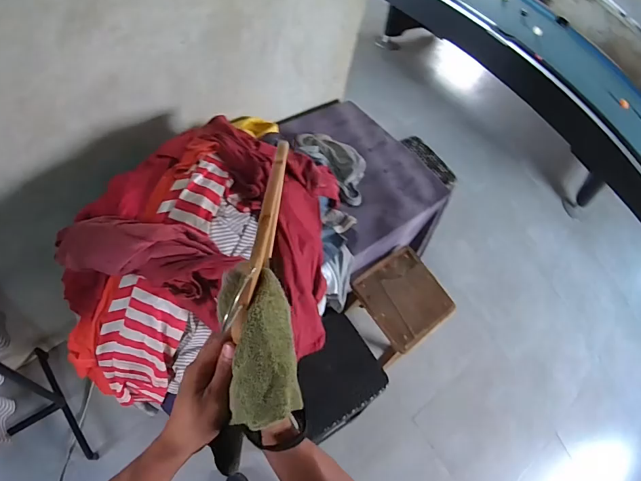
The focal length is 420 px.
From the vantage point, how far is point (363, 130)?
1.377 meters

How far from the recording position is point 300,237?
0.886 m

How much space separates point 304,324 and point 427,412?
0.962m

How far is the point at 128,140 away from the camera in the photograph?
0.951 m

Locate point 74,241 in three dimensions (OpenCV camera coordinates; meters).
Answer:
(-0.433, -0.005, 0.649)

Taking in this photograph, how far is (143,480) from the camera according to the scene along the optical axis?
0.337 m

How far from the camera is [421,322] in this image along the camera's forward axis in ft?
3.936

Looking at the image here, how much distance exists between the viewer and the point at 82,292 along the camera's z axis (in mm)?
698

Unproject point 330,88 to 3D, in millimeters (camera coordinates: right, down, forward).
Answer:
(55, -523, 1384)

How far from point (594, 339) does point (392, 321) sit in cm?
165.3

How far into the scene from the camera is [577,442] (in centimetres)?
155.8

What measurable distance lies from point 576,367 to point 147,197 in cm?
211.4

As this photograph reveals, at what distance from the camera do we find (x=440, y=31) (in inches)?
98.61

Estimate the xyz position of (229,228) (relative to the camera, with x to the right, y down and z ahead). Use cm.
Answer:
(-16.4, -2.2, 74.6)

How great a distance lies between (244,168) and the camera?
79.9 cm
